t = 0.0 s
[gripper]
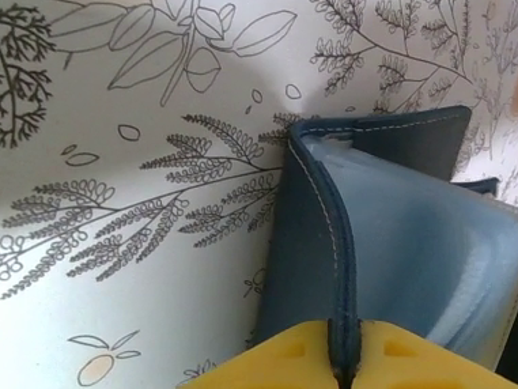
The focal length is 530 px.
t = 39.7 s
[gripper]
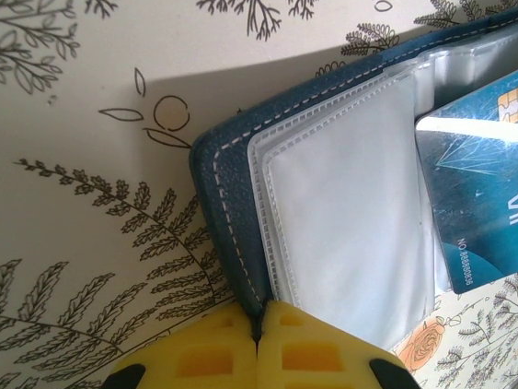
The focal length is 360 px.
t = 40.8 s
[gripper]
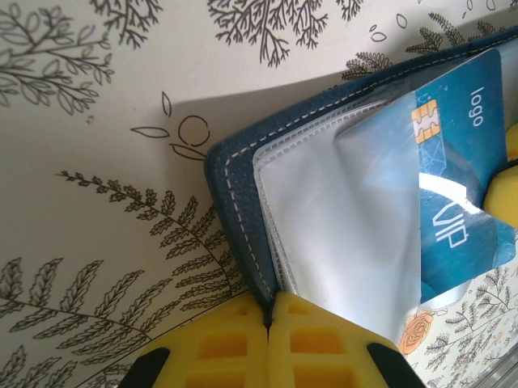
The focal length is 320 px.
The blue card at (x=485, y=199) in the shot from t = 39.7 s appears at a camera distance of 5 in.
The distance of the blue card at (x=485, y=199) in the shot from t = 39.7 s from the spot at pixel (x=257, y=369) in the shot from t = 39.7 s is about 4 in.
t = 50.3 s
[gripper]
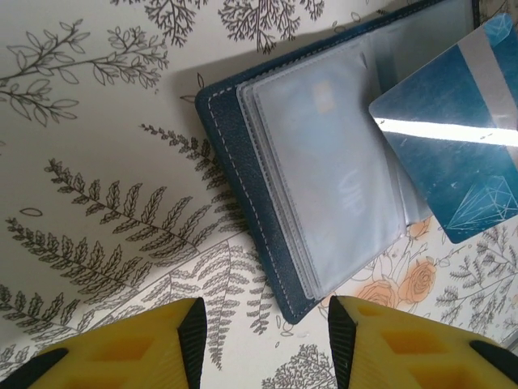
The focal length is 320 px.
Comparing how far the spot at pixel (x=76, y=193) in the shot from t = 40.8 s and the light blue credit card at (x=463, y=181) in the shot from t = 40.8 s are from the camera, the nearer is the spot at pixel (x=76, y=193) in the shot from t = 40.8 s.
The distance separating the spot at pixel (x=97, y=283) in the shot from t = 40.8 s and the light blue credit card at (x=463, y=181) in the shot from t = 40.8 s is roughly 4 in.
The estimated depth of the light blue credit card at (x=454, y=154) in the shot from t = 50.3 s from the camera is 5 in.
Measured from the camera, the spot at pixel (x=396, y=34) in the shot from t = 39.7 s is 4 in away.
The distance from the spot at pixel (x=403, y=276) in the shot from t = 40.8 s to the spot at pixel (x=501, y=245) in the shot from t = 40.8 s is 2 in.
